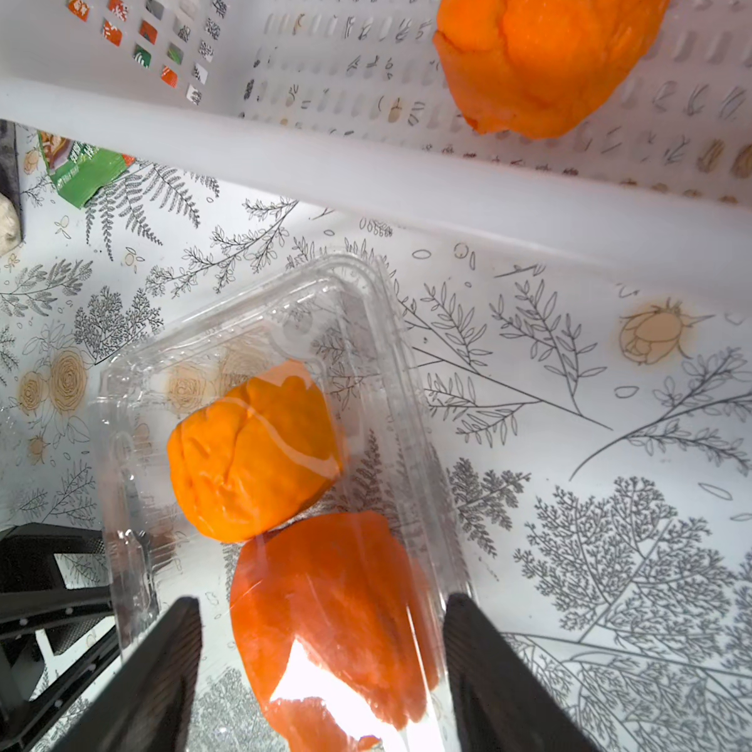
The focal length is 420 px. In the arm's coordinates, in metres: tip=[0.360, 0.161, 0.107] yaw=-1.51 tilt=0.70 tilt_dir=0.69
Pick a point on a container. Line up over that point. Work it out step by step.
Container: pixel (317, 317)
Spot straight below the gripper: (417, 524)
Error right in the picture ≈ -0.046 m
Error up in the picture ≈ 0.088 m
Picture right, in the arm's axes = (cos(yaw), sin(yaw)) = (cos(-1.51), sin(-1.51)) = (0.061, -0.998)
Picture up, in the arm's axes = (-sin(yaw), cos(yaw)) = (0.998, 0.061)
Move = error right * picture right + error up * picture up = -0.046 * (0.061, -0.998) + 0.088 * (0.998, 0.061) = (0.085, 0.051) m
Goal = tip + move = (0.360, 0.161) + (0.085, 0.051) = (0.445, 0.212) m
Length of the move = sqrt(0.085^2 + 0.051^2) = 0.099 m
Lined up before moving (within 0.02 m)? 0.099 >= 0.02, so no
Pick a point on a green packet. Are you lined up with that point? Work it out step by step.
Green packet: pixel (83, 165)
Spot straight below the gripper: (417, 524)
Error right in the picture ≈ -0.214 m
Error up in the picture ≈ 0.195 m
Picture right, in the arm's axes = (cos(yaw), sin(yaw)) = (cos(-1.51), sin(-1.51)) = (0.061, -0.998)
Picture up, in the arm's axes = (-sin(yaw), cos(yaw)) = (0.998, 0.061)
Move = error right * picture right + error up * picture up = -0.214 * (0.061, -0.998) + 0.195 * (0.998, 0.061) = (0.182, 0.225) m
Goal = tip + move = (0.360, 0.161) + (0.182, 0.225) = (0.542, 0.386) m
Length of the move = sqrt(0.182^2 + 0.225^2) = 0.289 m
Lined up (within 0.02 m)? 0.289 >= 0.02, so no
